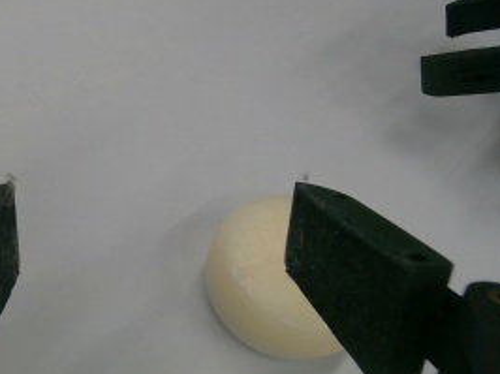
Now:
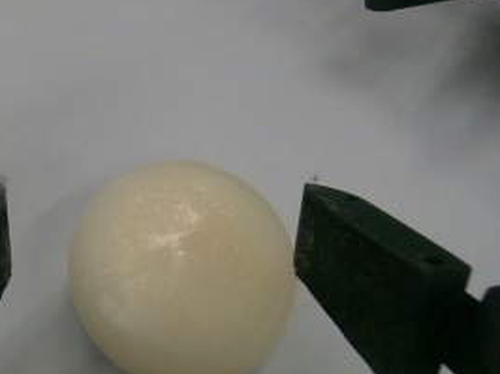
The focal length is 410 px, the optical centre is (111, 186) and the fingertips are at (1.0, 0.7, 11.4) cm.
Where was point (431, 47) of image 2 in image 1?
[476, 129]
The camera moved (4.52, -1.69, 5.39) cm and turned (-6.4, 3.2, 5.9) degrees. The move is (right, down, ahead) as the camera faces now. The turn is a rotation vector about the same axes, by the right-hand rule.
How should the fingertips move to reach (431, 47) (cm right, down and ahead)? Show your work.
Match in image 1: (476, 129)
Lens distortion: small
With the camera's turn undone = (476, 129) rotated by (6.4, -3.2, -5.9) degrees = (436, 50)
Parallax in x = 436 − 431 = 5 px, too small to triangulate
Depth ≈ 21.4 cm
Right of the camera ≈ 16.9 cm
Down from the camera ≈ -7.3 cm
From the fingertips = (right, down, depth) − fingertips = (16.9, -7.3, 21.4) − (1.0, 0.7, 11.4) = (15.9, -8.0, 10.0) cm
Between the fingers? no
